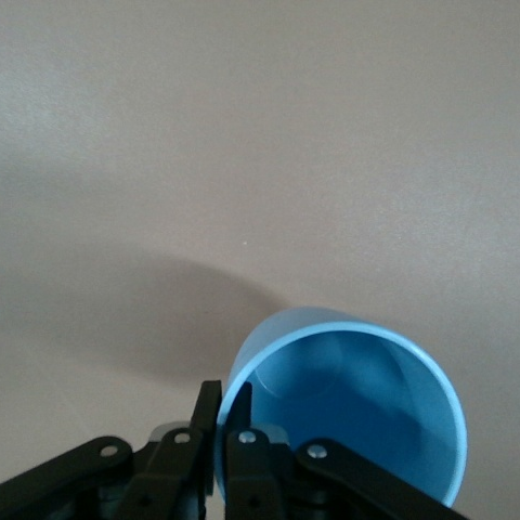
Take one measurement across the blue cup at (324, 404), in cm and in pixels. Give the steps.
True size ≈ 7.7 cm
Edges: (224, 399), (462, 411)
Apparent size = √((462 − 224)² + (411 − 399)²) = 238 px
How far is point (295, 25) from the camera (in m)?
0.237
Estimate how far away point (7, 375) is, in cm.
25.5
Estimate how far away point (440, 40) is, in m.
0.240
